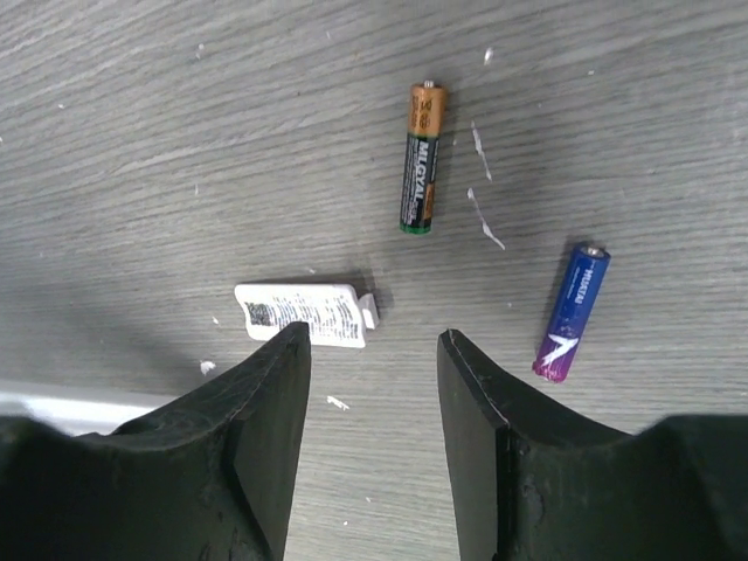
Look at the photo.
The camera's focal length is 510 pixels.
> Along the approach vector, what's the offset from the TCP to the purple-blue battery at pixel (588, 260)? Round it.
About 0.01 m
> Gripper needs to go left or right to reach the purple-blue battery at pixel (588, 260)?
Right
